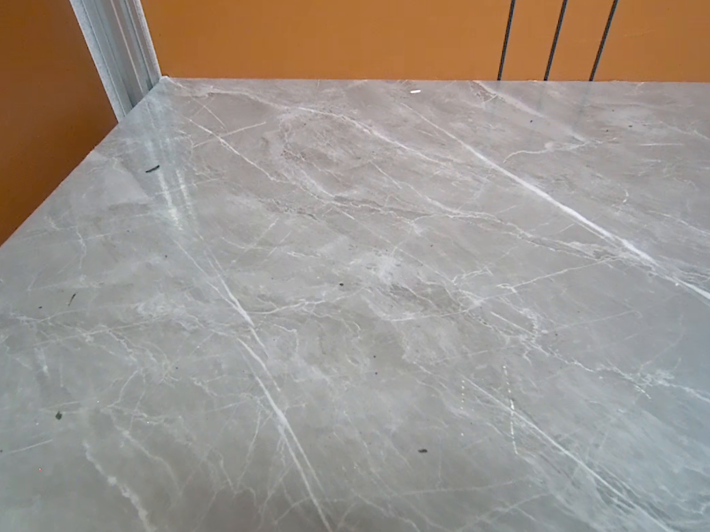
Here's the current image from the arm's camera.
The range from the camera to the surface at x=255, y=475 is 178 millimeters.
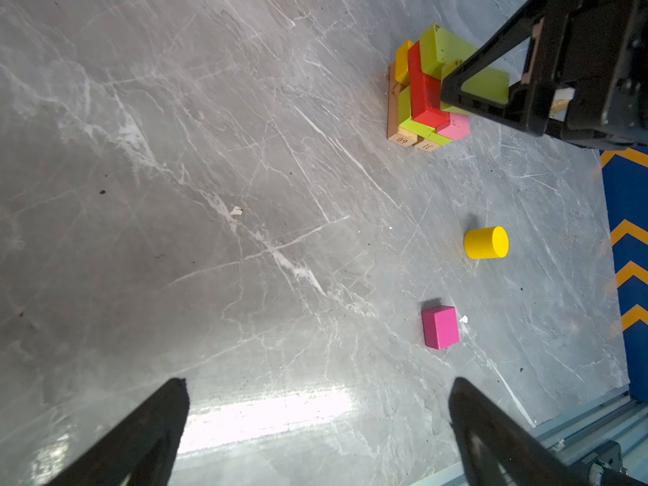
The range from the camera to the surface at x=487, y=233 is 281 millimeters.
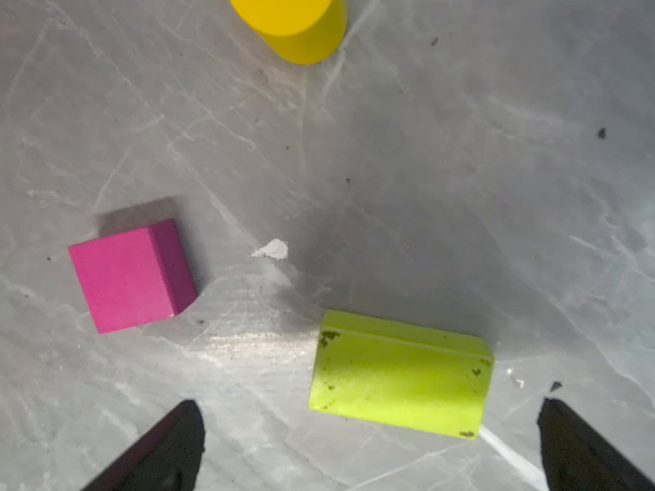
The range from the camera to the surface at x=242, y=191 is 133 millimeters.
